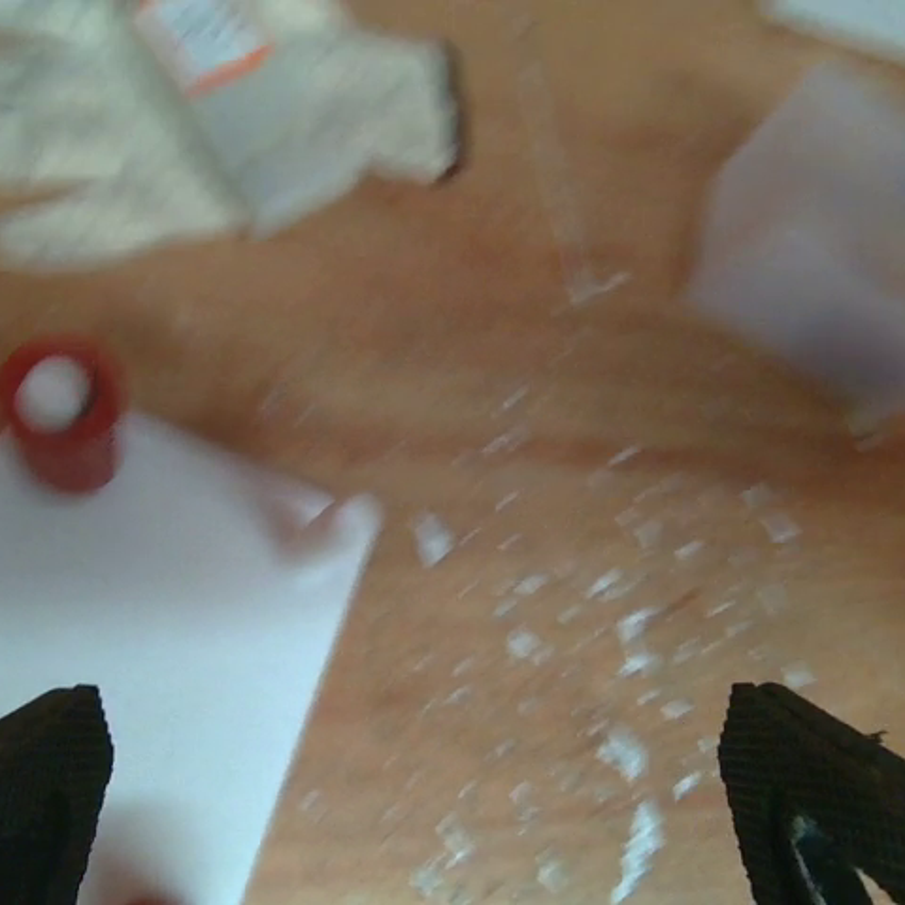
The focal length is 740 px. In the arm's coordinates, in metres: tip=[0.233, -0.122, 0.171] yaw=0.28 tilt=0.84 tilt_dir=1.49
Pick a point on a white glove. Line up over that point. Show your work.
White glove: pixel (53, 102)
Spot straight below the gripper: (243, 714)
Offset right in the picture ≈ -0.084 m
Offset up in the picture ≈ 0.207 m
Picture right, in the arm's axes = (cos(yaw), sin(yaw)) = (cos(0.28), sin(0.28)) = (0.961, 0.276)
Picture up, in the arm's axes = (-sin(yaw), cos(yaw)) = (-0.276, 0.961)
Move = offset right × picture right + offset up × picture up = -0.084 × (0.961, 0.276) + 0.207 × (-0.276, 0.961) = (-0.138, 0.176) m
Goal = tip + move = (0.233, -0.122) + (-0.138, 0.176) = (0.095, 0.054) m
Length of the move = √((-0.138)² + 0.176²) = 0.224 m
Lined up already (within 0.02 m)? 0.224 ≥ 0.02, so no
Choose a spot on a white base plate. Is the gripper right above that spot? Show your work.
White base plate: pixel (172, 589)
Spot straight below the gripper: (243, 714)
Offset right in the picture ≈ -0.025 m
Offset up in the picture ≈ 0.036 m
Picture right, in the arm's axes = (cos(yaw), sin(yaw)) = (cos(0.28), sin(0.28)) = (0.961, 0.276)
Picture up, in the arm's axes = (-sin(yaw), cos(yaw)) = (-0.276, 0.961)
Move = offset right × picture right + offset up × picture up = -0.025 × (0.961, 0.276) + 0.036 × (-0.276, 0.961) = (-0.034, 0.028) m
Goal = tip + move = (0.233, -0.122) + (-0.034, 0.028) = (0.199, -0.094) m
Length of the move = √((-0.034)² + 0.028²) = 0.044 m
Lined up (within 0.02 m)? 0.044 ≥ 0.02, so no
